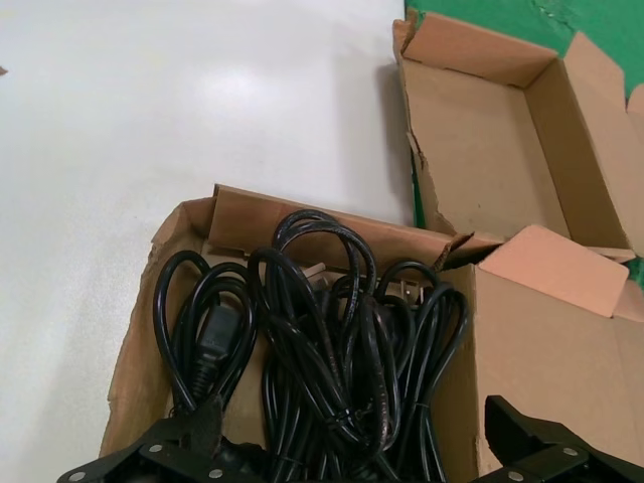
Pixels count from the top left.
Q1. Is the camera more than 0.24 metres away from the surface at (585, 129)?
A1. Yes.

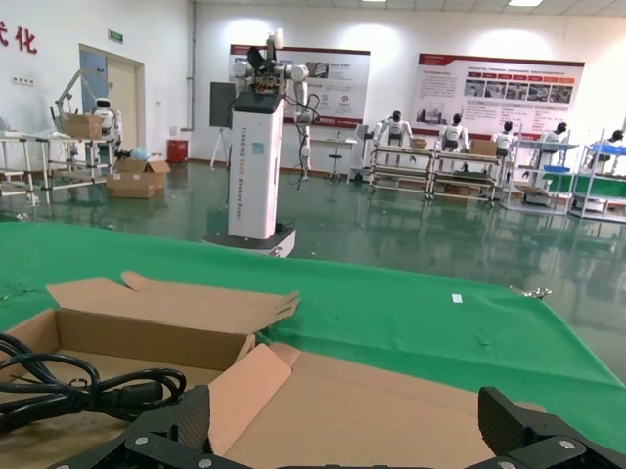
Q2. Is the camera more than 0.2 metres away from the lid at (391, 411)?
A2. Yes.

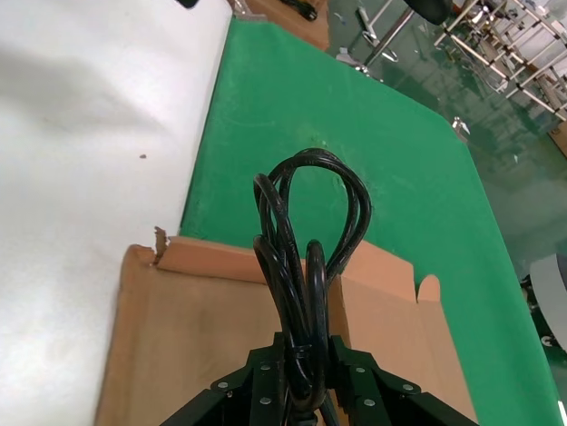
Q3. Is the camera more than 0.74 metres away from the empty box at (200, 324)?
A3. No.

